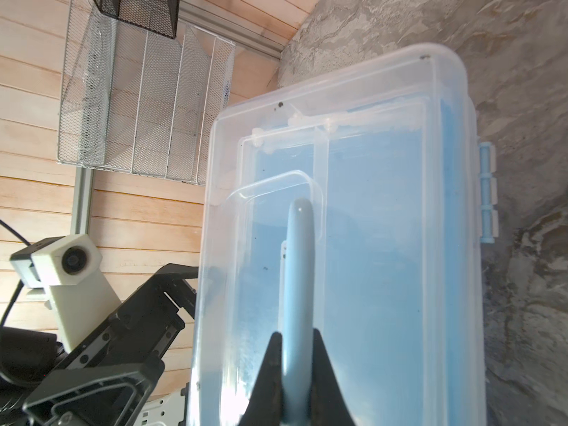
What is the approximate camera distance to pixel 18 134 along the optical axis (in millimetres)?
536

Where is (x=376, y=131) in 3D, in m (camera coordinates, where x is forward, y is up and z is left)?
(0.115, 0.037, -0.046)

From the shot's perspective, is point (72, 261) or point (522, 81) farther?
point (72, 261)

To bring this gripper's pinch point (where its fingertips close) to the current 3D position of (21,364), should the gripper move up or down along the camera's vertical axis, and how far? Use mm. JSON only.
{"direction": "down", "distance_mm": 74}

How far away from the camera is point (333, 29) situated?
397mm

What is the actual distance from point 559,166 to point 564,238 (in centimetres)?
3.9

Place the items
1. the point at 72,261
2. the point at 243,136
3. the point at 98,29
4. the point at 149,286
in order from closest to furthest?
the point at 243,136, the point at 72,261, the point at 149,286, the point at 98,29

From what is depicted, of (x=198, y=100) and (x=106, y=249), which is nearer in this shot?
(x=198, y=100)

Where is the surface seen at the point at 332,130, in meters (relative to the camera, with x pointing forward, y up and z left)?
(0.122, 0.040, -0.025)

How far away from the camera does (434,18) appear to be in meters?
0.220

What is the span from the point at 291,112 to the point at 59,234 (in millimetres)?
723

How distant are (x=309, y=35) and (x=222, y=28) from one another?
0.880 ft

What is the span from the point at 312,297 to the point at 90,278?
0.233 meters

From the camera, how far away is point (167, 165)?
23.04 inches

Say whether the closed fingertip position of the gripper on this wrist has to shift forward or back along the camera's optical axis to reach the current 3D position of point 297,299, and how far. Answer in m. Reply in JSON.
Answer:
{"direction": "back", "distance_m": 0.028}

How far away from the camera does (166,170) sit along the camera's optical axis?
58.6cm

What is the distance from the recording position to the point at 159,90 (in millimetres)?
553

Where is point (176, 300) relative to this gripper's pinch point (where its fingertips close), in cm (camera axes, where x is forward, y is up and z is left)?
(16.6, -4.0, 11.6)

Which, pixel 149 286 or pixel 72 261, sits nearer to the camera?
pixel 72 261

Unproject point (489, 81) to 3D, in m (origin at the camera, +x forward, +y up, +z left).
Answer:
(0.172, 0.092, -0.153)

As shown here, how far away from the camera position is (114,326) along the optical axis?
0.707ft

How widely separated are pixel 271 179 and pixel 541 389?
18.9 cm

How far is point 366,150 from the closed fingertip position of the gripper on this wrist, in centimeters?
9.2

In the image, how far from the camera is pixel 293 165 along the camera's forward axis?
137mm

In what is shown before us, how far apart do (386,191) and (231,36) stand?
0.688 meters

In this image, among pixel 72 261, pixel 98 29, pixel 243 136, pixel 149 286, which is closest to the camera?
pixel 243 136

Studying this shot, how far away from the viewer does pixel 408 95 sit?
0.108m
